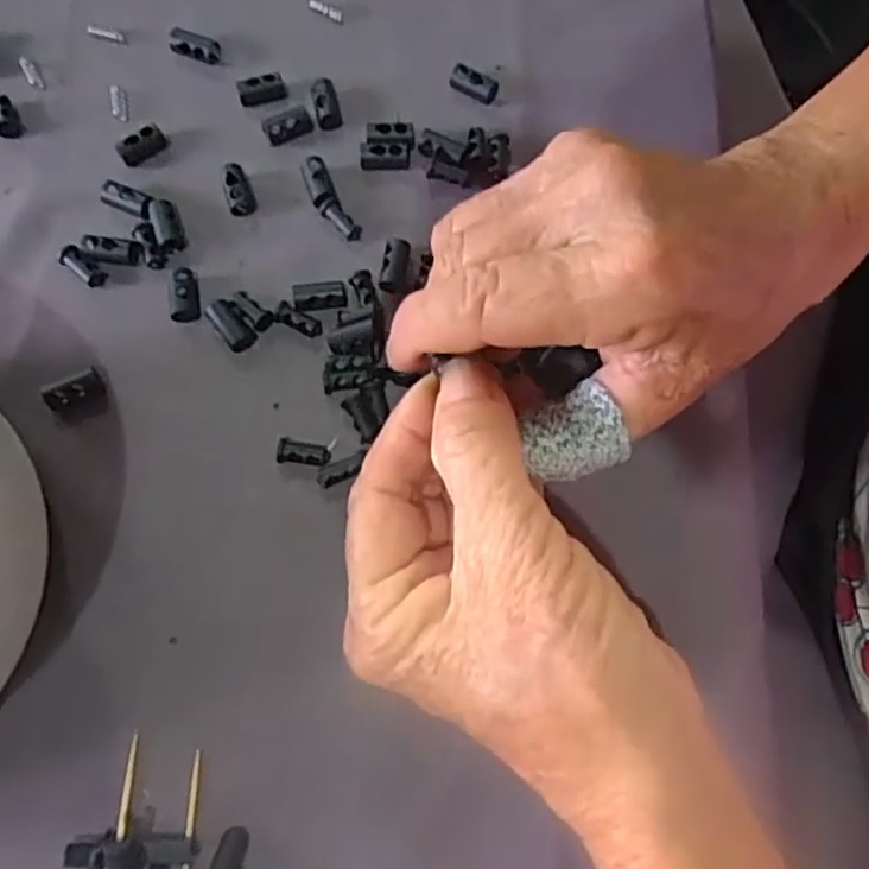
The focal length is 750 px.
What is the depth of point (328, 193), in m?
0.274
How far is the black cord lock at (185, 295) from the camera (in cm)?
26.6
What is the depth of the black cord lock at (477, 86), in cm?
29.5
